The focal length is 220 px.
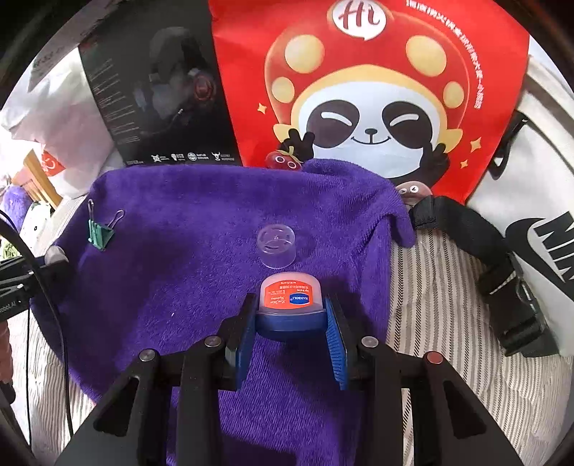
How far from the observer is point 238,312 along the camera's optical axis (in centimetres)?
13.8

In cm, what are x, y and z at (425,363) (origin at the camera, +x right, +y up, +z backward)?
(4.7, -4.2, -5.8)

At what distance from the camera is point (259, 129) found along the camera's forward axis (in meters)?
0.162

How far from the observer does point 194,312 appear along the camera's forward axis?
0.139 meters

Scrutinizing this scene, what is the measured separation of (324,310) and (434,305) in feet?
0.324

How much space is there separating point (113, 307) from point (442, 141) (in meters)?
0.302

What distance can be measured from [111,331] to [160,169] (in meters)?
0.160

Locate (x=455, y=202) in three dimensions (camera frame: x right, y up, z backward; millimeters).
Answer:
(144, 36, -153)

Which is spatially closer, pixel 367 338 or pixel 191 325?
pixel 367 338

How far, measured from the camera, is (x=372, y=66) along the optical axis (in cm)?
9.9

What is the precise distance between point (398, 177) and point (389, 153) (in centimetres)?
2.4

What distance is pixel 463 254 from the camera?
15.6cm

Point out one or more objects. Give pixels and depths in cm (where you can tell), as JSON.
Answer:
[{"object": "towel", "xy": [187, 258], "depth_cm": 16.4}, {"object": "red panda bag", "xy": [370, 82], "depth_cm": 10.8}, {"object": "orange label", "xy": [291, 301], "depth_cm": 10.5}, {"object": "binder clip", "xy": [100, 229]}, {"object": "clear plastic cap", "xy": [276, 245]}, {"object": "black strap", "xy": [502, 258]}]

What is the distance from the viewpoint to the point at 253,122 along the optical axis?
0.159 m

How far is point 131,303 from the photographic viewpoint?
142 millimetres

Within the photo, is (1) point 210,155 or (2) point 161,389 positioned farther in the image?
(1) point 210,155

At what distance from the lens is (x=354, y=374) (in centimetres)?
6.0

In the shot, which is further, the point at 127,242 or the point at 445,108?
the point at 127,242
